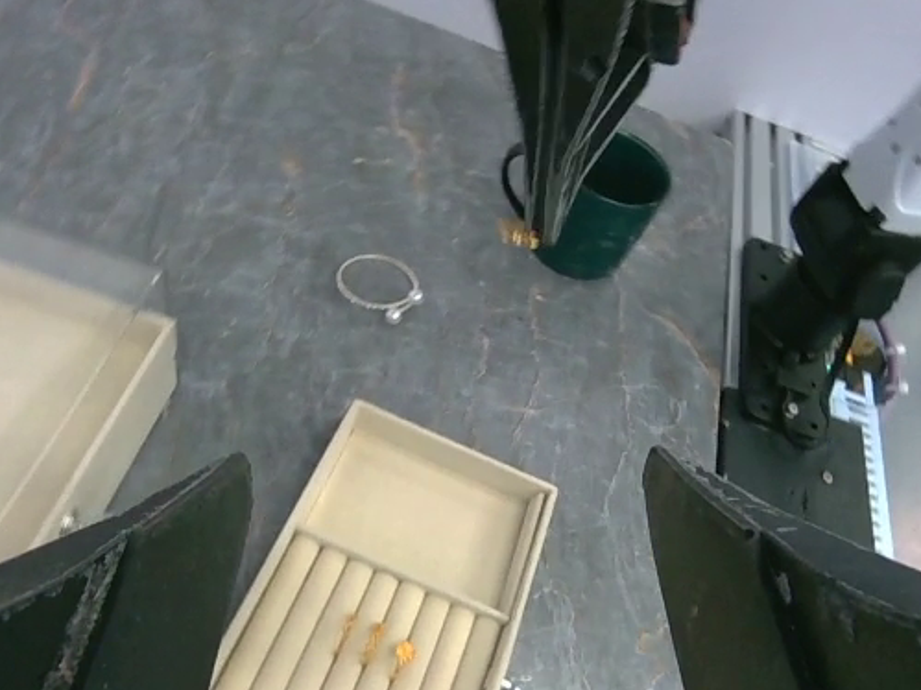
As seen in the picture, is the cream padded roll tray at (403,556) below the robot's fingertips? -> yes
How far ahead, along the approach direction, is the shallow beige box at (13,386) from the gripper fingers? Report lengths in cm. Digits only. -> 15.2
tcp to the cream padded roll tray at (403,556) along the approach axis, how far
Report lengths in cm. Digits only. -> 10.3
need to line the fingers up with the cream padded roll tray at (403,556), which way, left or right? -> left
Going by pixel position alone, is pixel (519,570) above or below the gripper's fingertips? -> below
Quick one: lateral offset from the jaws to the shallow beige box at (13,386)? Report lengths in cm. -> left 22.4
